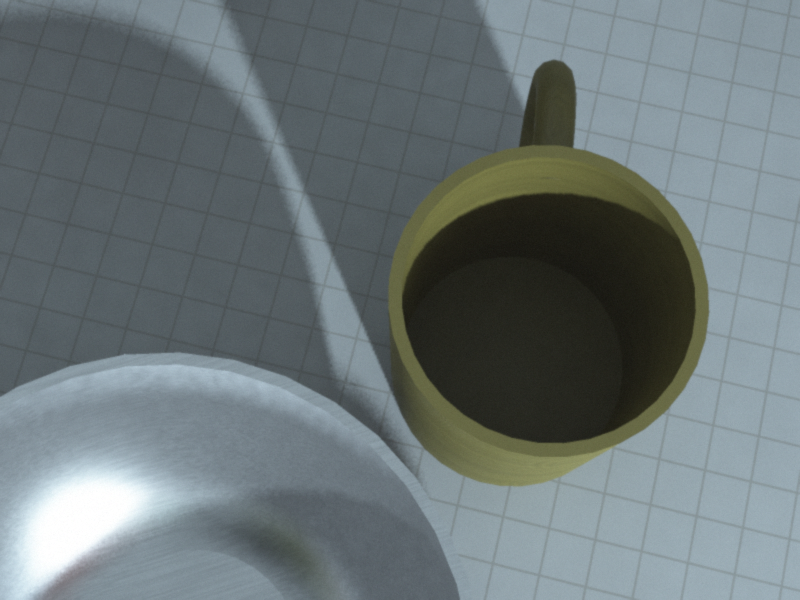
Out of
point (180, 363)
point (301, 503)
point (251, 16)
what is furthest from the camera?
point (251, 16)

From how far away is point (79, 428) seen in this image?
11.90 inches

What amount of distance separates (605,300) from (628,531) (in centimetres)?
6.7

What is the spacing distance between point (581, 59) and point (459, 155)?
5.1cm

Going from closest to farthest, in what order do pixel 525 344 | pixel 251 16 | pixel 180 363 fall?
1. pixel 180 363
2. pixel 525 344
3. pixel 251 16

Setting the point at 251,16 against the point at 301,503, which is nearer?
the point at 301,503

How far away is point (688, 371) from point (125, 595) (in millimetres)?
172

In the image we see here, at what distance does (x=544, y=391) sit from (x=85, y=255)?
0.477ft

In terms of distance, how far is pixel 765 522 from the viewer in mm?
331

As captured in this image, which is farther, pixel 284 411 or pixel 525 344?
pixel 525 344

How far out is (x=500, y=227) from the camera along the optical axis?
314mm

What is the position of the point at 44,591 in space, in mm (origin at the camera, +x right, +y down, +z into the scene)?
(-99, 81, 318)

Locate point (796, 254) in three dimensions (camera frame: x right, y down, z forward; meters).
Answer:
(0.121, -0.014, 0.350)

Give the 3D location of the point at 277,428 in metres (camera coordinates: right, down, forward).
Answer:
(-0.033, 0.034, 0.303)

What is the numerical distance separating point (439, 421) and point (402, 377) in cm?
1.6

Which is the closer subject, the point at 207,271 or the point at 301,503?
the point at 301,503

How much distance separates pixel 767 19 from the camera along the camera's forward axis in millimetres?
368

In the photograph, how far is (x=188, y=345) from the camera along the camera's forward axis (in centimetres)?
34.3

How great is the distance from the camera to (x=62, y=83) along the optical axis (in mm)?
362

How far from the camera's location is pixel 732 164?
356 mm

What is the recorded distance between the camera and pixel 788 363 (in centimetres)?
34.2

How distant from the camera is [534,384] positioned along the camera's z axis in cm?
33.6

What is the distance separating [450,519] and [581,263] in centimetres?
8.3
